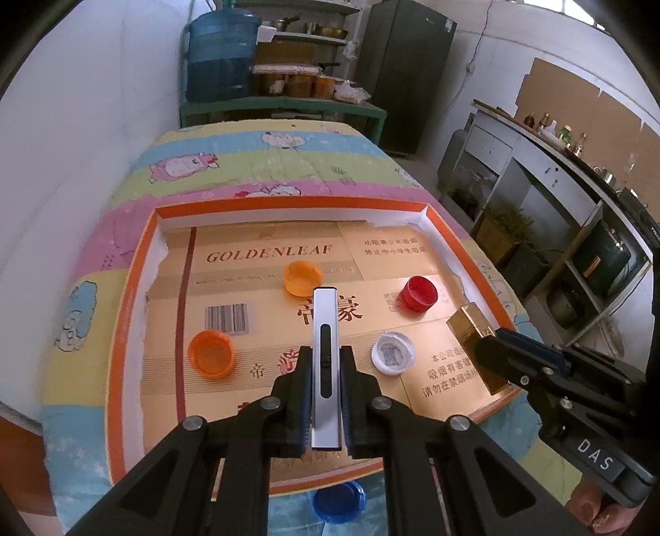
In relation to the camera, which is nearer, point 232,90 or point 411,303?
point 411,303

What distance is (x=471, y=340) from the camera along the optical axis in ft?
0.455

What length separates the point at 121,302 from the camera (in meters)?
0.128

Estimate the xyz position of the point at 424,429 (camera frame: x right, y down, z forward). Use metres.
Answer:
(0.032, 0.046, 0.069)

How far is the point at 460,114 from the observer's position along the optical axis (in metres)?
1.503

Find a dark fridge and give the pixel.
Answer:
[408, 69]

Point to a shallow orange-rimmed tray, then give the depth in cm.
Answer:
(136, 280), 15.2 cm

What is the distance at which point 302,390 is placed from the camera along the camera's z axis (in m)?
0.088

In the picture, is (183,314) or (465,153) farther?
(465,153)

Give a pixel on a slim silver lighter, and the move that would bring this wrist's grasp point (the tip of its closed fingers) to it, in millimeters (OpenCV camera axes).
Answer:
[325, 350], offset (-1, -7, -19)

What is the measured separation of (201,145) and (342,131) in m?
0.333

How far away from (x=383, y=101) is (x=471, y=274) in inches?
77.58

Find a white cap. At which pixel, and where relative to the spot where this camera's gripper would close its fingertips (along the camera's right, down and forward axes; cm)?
[392,353], offset (4.6, 1.1, 3.9)

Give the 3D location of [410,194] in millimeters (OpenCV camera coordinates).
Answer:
(129, -144, 360)

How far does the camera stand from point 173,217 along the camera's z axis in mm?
206

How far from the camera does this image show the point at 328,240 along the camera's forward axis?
0.805 feet

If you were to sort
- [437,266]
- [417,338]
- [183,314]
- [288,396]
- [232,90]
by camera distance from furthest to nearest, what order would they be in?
[232,90], [437,266], [417,338], [183,314], [288,396]

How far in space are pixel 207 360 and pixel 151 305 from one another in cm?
7.3

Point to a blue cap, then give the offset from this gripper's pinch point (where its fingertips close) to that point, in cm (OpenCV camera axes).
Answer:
(338, 501), offset (0.6, 8.6, -2.5)

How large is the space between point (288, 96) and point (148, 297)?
972 millimetres

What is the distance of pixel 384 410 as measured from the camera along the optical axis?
0.249ft

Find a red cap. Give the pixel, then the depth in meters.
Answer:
(418, 293), 0.210 meters

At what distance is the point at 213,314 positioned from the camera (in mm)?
171
